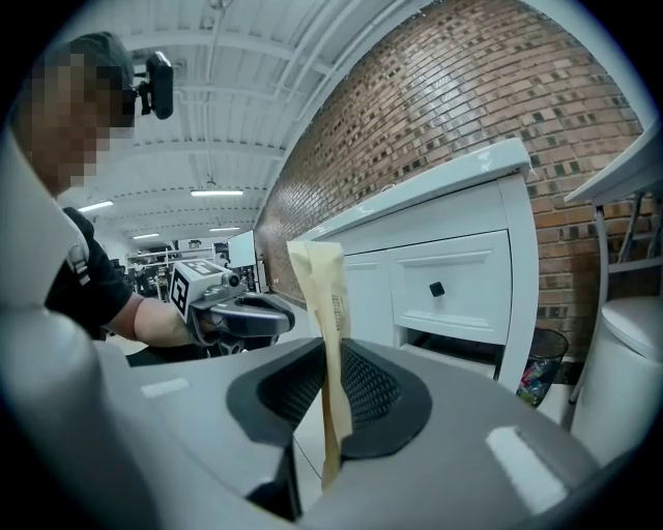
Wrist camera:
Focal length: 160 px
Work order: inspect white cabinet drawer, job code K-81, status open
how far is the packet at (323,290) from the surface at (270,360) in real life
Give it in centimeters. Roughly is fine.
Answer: 6
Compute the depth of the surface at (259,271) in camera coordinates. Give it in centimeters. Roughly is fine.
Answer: 379
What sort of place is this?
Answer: It's a large indoor room with a brick wall and a white ceiling.
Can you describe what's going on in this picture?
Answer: A gripper with dark, textured pads is in the foreground, holding a thin, pale yellow item upright. To the left, a person in a cap and dark top has a handheld device with black-and-white square markers, and a white cabinet stands against a brick wall on the right. The room stretches back under a white ceiling with strip lights.
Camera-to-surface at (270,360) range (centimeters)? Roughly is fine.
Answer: 7
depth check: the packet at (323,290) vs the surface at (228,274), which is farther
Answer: surface at (228,274)
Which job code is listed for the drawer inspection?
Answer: K-81
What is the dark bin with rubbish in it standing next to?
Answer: The white cabinet
